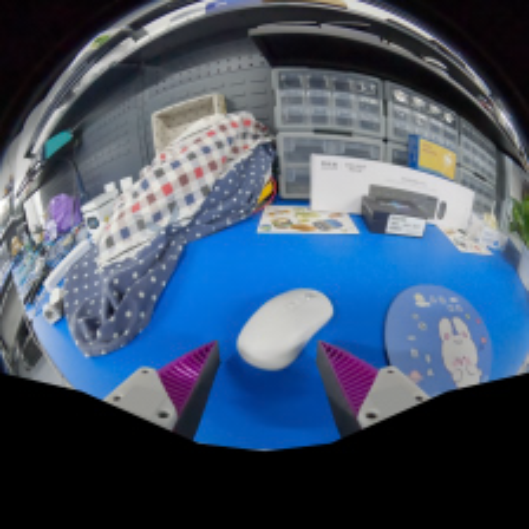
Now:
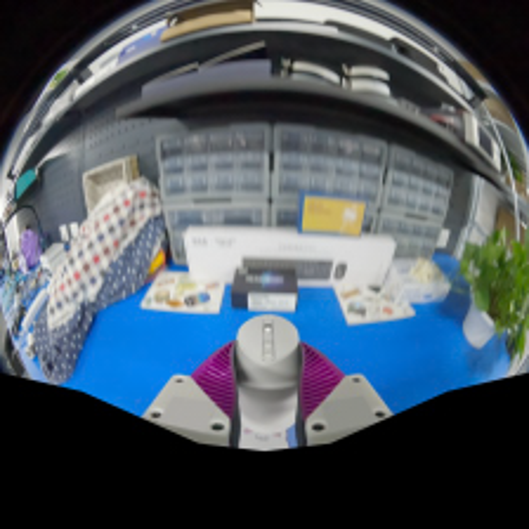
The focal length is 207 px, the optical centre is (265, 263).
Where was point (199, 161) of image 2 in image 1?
[321, 95]
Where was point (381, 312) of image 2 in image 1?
[474, 249]
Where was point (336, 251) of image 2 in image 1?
[440, 190]
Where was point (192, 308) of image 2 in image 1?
[327, 231]
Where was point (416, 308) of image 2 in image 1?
[491, 250]
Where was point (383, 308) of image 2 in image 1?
[474, 246]
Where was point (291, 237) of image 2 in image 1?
[410, 171]
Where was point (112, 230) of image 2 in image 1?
[220, 145]
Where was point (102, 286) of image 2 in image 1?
[201, 209]
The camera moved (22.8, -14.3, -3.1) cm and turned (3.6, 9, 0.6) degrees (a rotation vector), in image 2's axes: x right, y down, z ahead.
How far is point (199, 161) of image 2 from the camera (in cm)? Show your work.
Same point in image 1: (321, 95)
Lens distortion: too large to triangulate
Estimated depth ~ 43.3 cm
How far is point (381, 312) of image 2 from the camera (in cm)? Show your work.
Same point in image 1: (474, 249)
Lens distortion: too large to triangulate
Estimated depth ~ 43.6 cm
